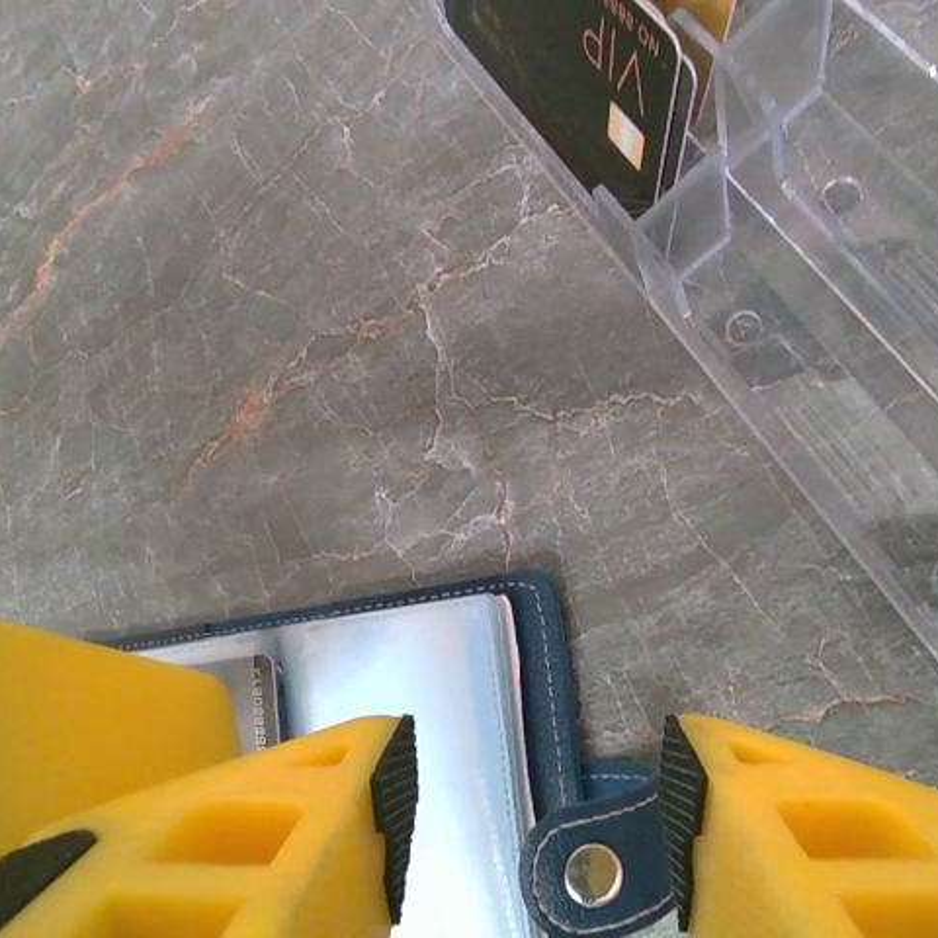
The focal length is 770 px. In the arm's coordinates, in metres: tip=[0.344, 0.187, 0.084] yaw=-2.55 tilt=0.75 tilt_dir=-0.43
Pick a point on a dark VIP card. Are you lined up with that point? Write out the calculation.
Dark VIP card: pixel (577, 79)
Spot straight below the gripper: (686, 687)
Offset right in the image ~ -0.008 m
Offset up in the image ~ 0.115 m
Image right, in the arm's axes = (cos(yaw), sin(yaw)) = (cos(-2.55), sin(-2.55)) = (-0.830, -0.558)
Image up, in the arm's axes = (-sin(yaw), cos(yaw)) = (0.558, -0.830)
Move = offset right * image right + offset up * image up = -0.008 * (-0.830, -0.558) + 0.115 * (0.558, -0.830) = (0.071, -0.091) m
Target = tip + move = (0.344, 0.187) + (0.071, -0.091) = (0.415, 0.096) m
Distance to move = sqrt(0.071**2 + (-0.091)**2) = 0.115 m
Lined up (within 0.02 m)? 0.115 >= 0.02, so no
